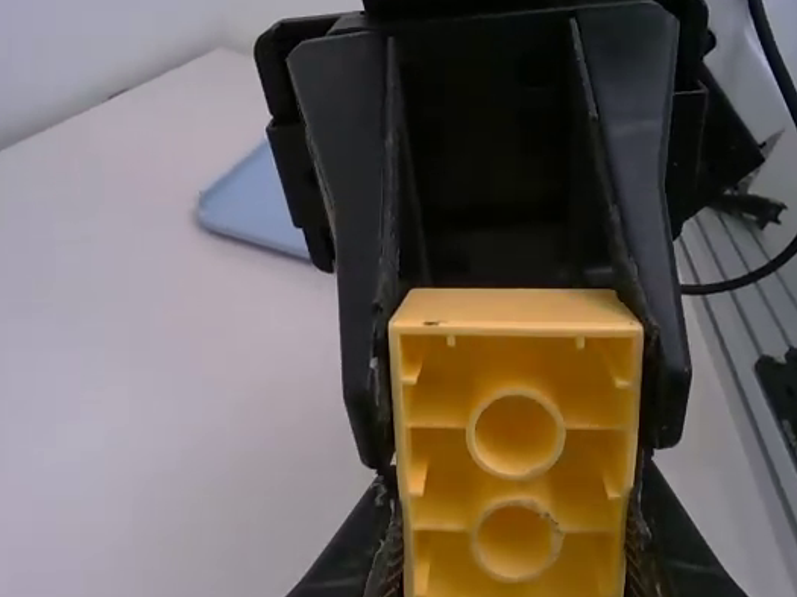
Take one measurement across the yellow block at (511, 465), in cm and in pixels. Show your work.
Real size ≈ 3.0 cm
Edge pixels: (398, 465), (633, 465)
Apparent size = 633 − 398 = 235 px
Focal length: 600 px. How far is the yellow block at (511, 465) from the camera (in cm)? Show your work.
Distance from the camera = focal length × real size ÷ apparent size = 600 × 3.0 ÷ 235 = 7.7 cm
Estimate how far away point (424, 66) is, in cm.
11.8
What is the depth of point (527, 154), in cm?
13.1
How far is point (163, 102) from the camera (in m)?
0.656
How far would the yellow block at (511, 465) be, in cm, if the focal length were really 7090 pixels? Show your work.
Distance from the camera = focal length × real size ÷ apparent size = 7090 × 3.0 ÷ 235 = 90.5 cm
